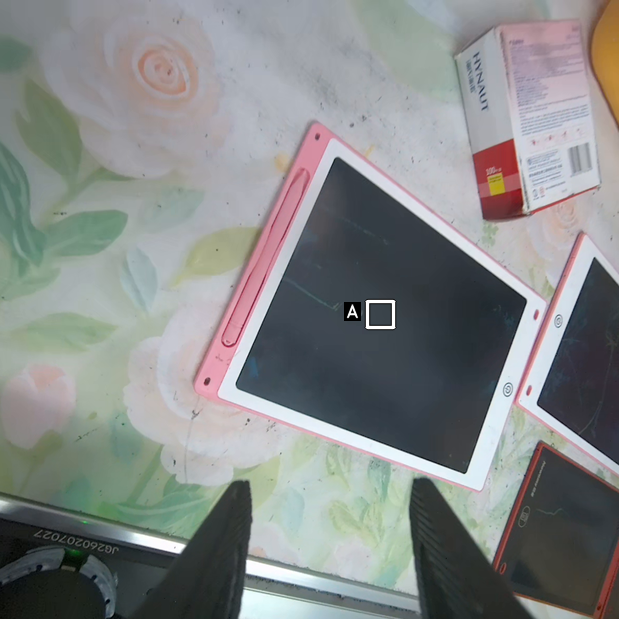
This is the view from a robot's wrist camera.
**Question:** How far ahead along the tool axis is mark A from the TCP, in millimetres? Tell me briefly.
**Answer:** I'd say 182mm.

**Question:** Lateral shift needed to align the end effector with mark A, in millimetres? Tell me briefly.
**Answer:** I'd say 36mm to the right.

